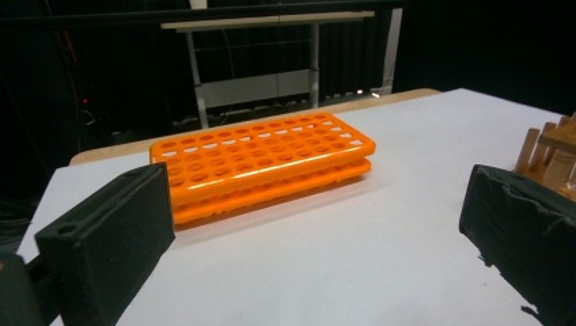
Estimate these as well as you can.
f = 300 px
What is the depth value of the spot at pixel <544, 258>? I need it in millimetres. Number only.
Answer: 64
Between the spot at pixel <495, 196> and the spot at pixel <25, 129>, how much farther out is the latter? I need it in millimetres. Number only.
Answer: 1030
how far is it the spot at pixel <25, 129> to the spot at pixel <492, 224>
I need it in millimetres. Number only.
Answer: 1475
the depth at the spot at pixel <559, 139>? I need it in millimetres. Number only.
Answer: 253
Looking at this photo, what's the depth of the spot at pixel <292, 226>? I need it in millimetres. Number only.
Answer: 290
